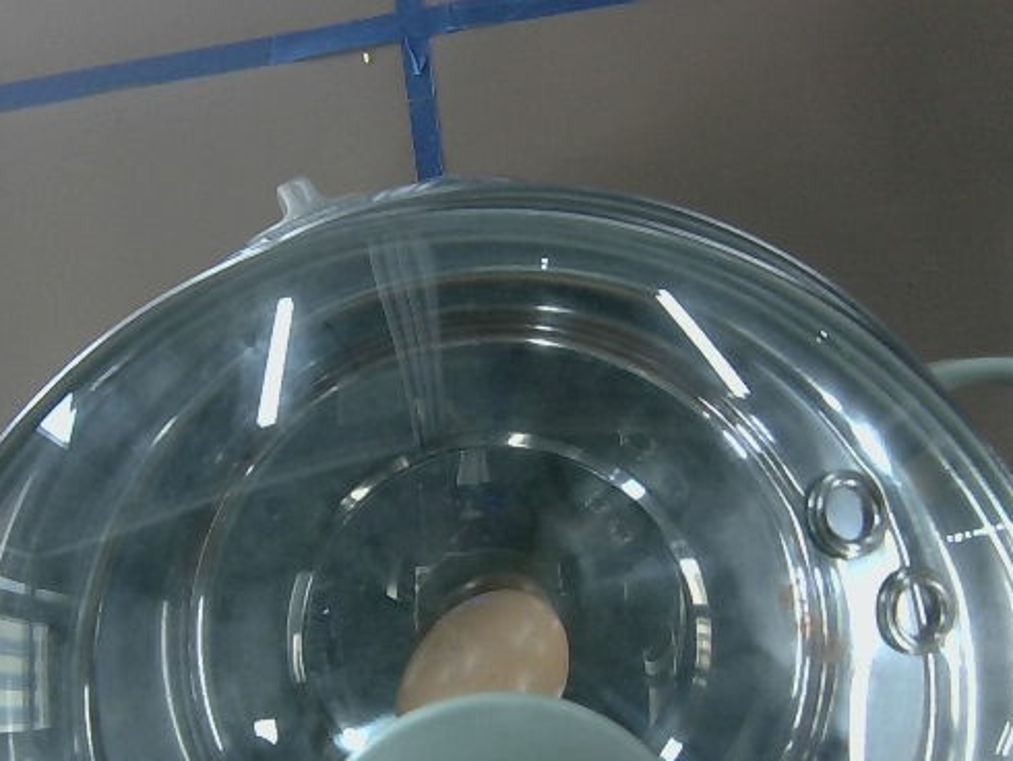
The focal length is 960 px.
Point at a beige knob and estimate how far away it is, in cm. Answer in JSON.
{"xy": [501, 642], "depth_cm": 26.6}
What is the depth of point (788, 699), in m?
0.27
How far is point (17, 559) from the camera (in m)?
0.21
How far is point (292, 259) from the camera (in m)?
0.20
